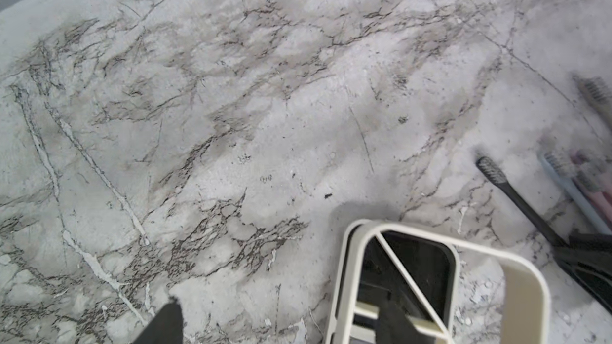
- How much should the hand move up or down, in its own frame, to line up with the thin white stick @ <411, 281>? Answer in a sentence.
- Move the gripper 10.7 cm down.
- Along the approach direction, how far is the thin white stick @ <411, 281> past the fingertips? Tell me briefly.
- About 10.3 cm, forward only.
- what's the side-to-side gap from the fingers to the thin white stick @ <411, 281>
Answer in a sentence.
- I'd say 9.9 cm to the right.
